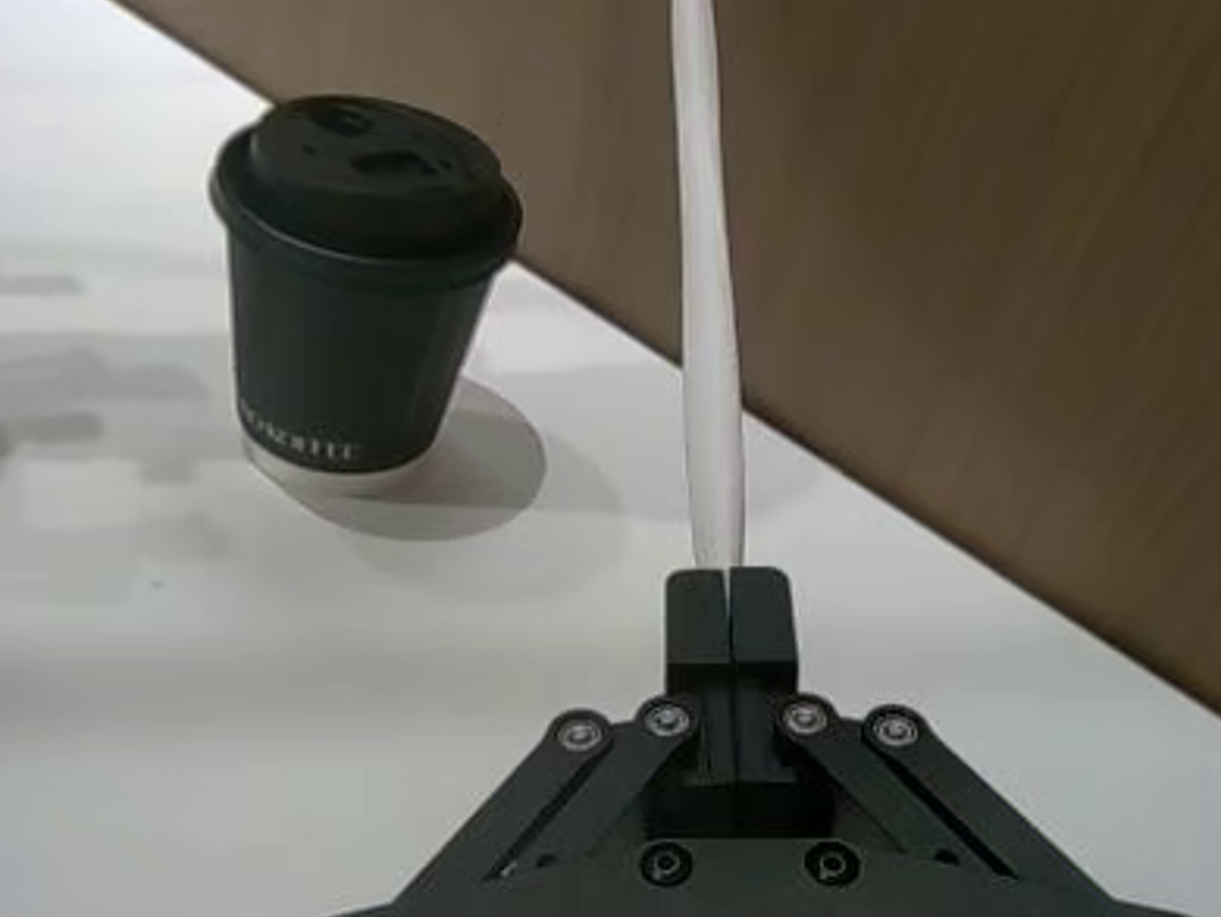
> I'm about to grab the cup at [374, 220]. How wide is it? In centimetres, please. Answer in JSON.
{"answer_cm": 7.8}
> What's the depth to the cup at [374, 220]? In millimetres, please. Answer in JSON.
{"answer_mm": 331}
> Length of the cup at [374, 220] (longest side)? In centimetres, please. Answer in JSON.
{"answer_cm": 11.7}
